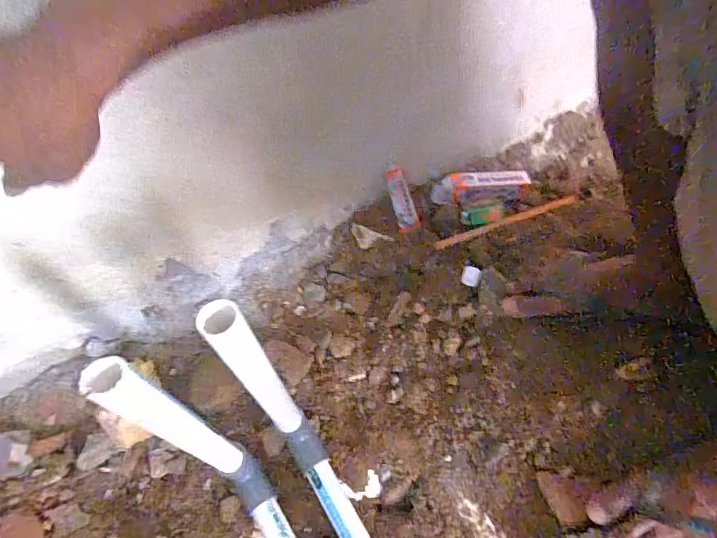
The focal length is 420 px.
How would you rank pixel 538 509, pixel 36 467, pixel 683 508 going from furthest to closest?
pixel 36 467 > pixel 538 509 > pixel 683 508

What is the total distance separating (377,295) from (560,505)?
368 mm

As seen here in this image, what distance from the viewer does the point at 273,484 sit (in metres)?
0.565

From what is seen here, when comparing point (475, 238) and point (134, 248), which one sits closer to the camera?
point (134, 248)

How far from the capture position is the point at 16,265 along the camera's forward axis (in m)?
0.483

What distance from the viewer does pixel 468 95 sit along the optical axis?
0.719m

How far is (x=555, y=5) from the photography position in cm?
66.3

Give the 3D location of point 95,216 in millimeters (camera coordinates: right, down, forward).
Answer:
(-302, -60, 486)

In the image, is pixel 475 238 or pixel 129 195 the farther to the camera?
pixel 475 238

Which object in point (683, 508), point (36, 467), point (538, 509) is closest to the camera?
point (683, 508)

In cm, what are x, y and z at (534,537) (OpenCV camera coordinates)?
(21.2, 32.3, 51.1)

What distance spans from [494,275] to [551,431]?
223 mm

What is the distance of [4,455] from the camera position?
570mm

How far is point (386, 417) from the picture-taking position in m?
0.615

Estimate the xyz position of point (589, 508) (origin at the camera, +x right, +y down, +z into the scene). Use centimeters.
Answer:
(27.0, 28.0, 49.5)

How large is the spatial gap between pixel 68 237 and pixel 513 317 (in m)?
0.568

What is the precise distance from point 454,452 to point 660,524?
0.229 metres

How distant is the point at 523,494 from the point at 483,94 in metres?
0.618

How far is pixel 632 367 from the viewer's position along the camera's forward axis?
509 mm

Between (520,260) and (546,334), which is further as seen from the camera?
(520,260)

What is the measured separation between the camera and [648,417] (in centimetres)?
48.6

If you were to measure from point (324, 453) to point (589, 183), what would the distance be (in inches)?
27.76

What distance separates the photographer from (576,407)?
52.5 cm
